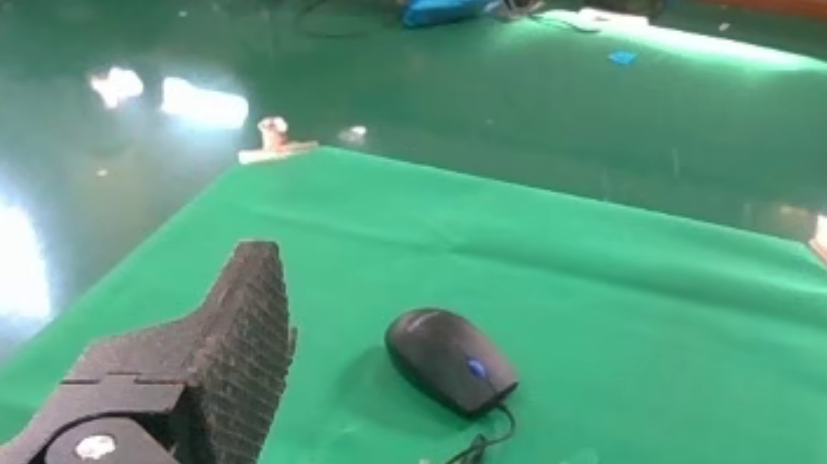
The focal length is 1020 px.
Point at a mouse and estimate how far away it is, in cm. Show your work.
Position in the image: (448, 355)
Endpoints: (422, 392), (477, 328)
Size in the image = sqrt((477 - 422)^2 + (392 - 328)^2) = 84 px
True size: about 6.2 cm
Distance = focal length * true size / size in the image = 1020 * 6.2 / 84 = 75.3 cm
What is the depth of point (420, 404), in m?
0.725
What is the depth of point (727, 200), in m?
2.365
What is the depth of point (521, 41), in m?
3.050
